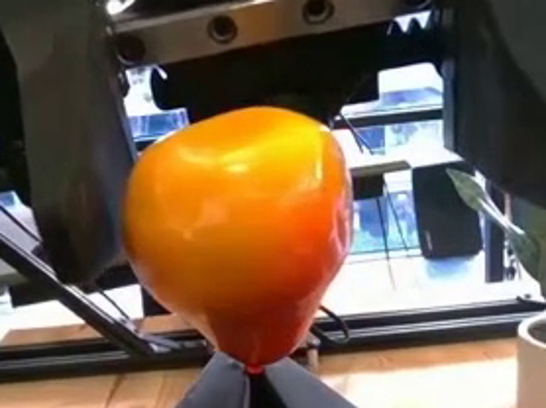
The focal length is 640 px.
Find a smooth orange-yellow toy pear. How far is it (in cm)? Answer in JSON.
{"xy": [238, 187], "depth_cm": 7.5}
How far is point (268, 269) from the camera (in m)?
0.076
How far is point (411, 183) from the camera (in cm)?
345.2
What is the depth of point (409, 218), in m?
3.505
